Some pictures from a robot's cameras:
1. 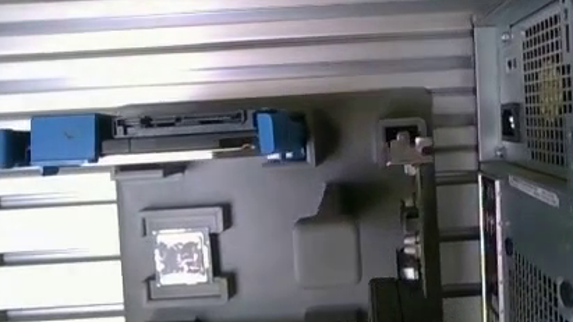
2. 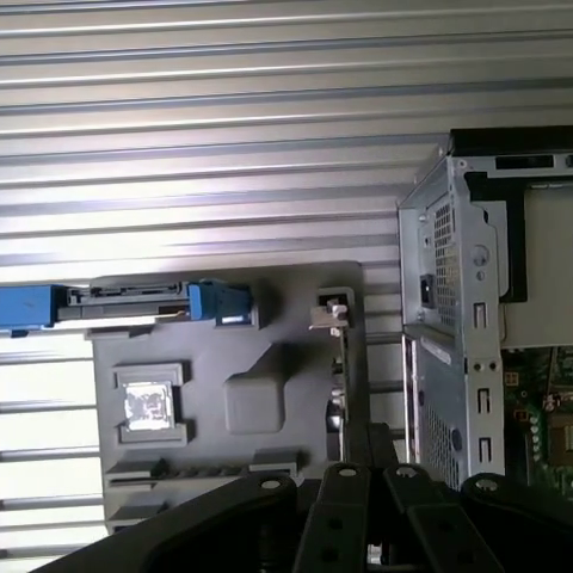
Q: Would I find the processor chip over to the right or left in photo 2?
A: left
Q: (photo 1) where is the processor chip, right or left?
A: left
